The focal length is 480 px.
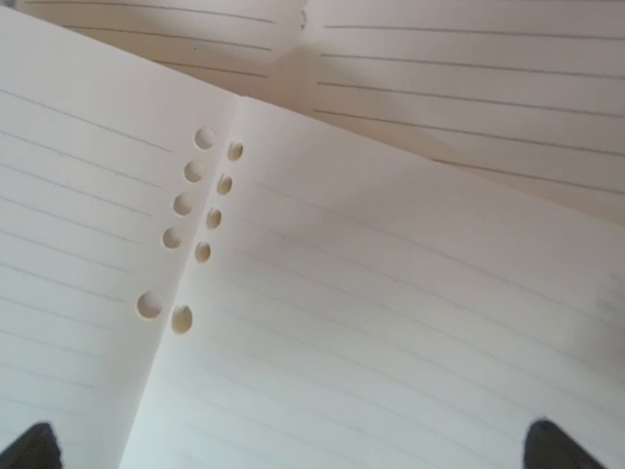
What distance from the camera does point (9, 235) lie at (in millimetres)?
147

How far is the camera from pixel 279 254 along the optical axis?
0.157m

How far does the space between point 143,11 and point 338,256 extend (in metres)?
0.113

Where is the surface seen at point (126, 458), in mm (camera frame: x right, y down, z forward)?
(-64, 71, 171)

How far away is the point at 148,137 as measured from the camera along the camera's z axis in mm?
152

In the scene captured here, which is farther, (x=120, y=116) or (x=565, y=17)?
(x=120, y=116)

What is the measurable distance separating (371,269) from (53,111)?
109 millimetres

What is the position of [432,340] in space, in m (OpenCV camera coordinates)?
(0.035, 0.028, 0.146)

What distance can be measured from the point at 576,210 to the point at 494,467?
0.070 m

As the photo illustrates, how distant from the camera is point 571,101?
0.401 feet

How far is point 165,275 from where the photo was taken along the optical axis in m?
0.162

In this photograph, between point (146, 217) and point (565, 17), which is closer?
point (565, 17)

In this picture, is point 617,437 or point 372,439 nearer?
point 617,437

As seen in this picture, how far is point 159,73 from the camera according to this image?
15.0 cm

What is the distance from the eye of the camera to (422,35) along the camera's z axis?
13.9cm

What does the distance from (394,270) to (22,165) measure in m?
0.119

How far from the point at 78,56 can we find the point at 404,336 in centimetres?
12.9

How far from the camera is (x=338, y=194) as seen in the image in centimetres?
15.1

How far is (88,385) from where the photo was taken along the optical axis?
0.527ft

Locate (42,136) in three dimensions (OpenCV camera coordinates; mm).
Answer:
(-85, -29, 144)
